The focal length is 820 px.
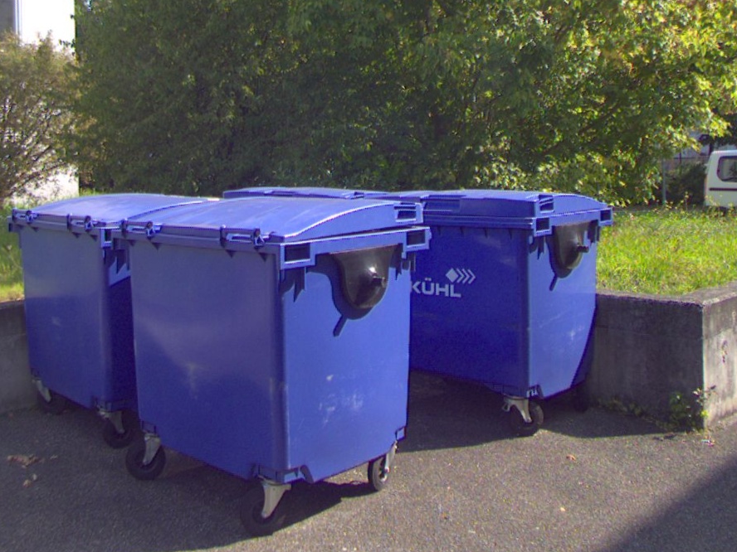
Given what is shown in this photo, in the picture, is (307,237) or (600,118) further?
(600,118)

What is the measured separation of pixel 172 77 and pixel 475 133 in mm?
3428

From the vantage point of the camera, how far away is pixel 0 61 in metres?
12.7

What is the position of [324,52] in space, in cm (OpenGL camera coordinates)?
(-48, 236, -890)

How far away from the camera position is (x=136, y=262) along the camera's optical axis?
12.9 ft

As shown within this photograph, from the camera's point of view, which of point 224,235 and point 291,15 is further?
point 291,15

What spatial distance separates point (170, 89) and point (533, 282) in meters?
6.41

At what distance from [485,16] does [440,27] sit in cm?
47

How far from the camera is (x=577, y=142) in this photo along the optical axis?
11.9 meters

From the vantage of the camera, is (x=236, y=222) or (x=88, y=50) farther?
(x=88, y=50)

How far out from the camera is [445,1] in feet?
30.4

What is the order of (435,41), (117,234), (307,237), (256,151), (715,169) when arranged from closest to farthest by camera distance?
(307,237)
(117,234)
(435,41)
(256,151)
(715,169)

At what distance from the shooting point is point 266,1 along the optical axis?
9.63 m

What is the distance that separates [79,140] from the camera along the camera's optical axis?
11.1 meters

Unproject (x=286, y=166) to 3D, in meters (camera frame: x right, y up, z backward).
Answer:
(-0.89, 1.14, -8.84)

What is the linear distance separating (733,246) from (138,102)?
20.6 ft

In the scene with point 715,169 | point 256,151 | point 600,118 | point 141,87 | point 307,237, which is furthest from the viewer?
point 715,169

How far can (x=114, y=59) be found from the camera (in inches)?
387

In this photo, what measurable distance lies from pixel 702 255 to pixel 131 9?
22.5 ft

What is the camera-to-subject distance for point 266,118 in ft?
31.5

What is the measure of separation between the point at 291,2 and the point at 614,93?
388 cm

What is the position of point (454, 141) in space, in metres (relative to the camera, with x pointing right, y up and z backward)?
(0.93, 1.45, -9.31)

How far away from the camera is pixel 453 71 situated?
8.77 meters
